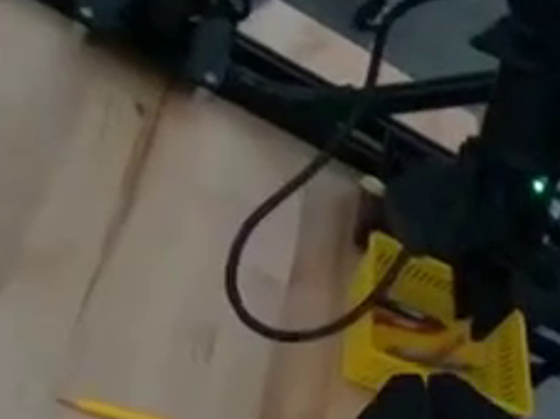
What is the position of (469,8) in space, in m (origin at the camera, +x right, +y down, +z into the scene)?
(0.744, -0.779, 3.123)

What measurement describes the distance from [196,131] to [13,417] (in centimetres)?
29.3

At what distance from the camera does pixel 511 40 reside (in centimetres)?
46.9

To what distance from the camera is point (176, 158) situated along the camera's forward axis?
0.642 meters

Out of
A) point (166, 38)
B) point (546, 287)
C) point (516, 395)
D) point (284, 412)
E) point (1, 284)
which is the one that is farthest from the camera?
point (166, 38)

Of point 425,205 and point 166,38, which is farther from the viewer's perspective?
point 166,38

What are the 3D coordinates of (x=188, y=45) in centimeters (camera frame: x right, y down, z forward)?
(-7.3, -13.3, 68.2)

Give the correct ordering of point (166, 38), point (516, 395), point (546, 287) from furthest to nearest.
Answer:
point (166, 38) → point (516, 395) → point (546, 287)

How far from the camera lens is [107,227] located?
569mm

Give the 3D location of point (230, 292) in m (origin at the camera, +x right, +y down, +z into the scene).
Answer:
(-0.034, 0.060, 0.576)

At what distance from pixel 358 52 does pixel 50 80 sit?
35.6 cm

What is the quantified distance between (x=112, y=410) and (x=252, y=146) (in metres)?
0.284

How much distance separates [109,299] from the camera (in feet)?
1.756

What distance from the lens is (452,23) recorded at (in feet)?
9.791

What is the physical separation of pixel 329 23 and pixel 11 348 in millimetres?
2128

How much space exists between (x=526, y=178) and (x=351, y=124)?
10.44 inches

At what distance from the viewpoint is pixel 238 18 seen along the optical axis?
27.35 inches

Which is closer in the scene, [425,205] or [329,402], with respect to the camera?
[425,205]

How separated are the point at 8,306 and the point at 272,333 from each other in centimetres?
17.7

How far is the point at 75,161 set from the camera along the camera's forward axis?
59.2 centimetres

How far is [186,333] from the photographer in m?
0.548

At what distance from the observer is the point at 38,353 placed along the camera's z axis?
1.602ft

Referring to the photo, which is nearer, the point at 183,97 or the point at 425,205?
the point at 425,205
